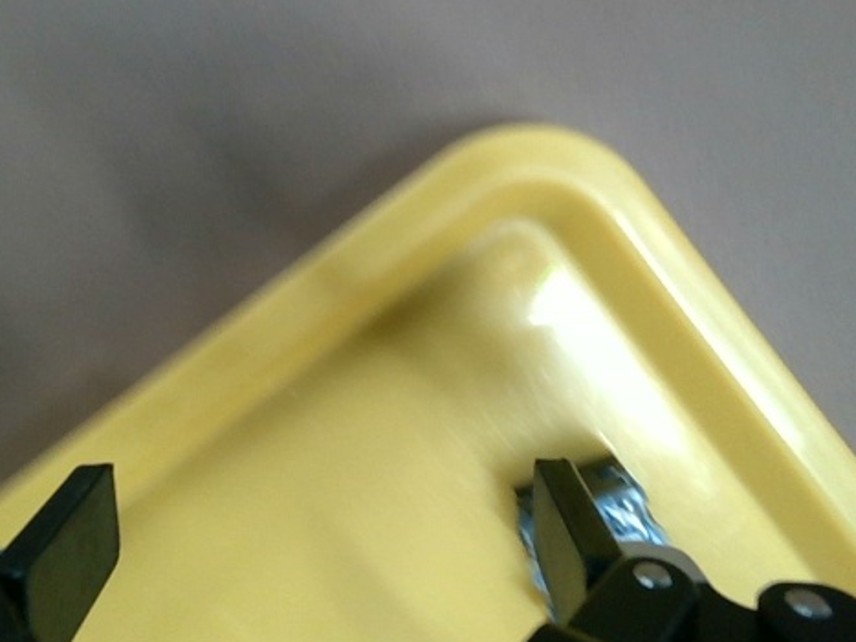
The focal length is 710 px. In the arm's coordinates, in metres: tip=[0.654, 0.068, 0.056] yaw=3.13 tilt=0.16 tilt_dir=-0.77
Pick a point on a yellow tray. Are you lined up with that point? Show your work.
Yellow tray: pixel (334, 398)
Going straight down, the gripper lands at: (357, 408)
Offset right in the picture ≈ -0.007 m
Offset up in the picture ≈ 0.003 m
Picture right, in the arm's axes = (cos(yaw), sin(yaw)) = (cos(3.13), sin(3.13)) = (-1.000, 0.012)
Picture up, in the arm's axes = (-sin(yaw), cos(yaw)) = (-0.012, -1.000)
Move = offset right * picture right + offset up * picture up = -0.007 * (-1.000, 0.012) + 0.003 * (-0.012, -1.000) = (0.007, -0.003) m
Target = tip + move = (0.654, 0.068) + (0.007, -0.003) = (0.661, 0.065) m
Distance to move = sqrt(0.007^2 + (-0.003)^2) = 0.008 m
Lined up (within 0.02 m)? 0.008 < 0.02, so yes
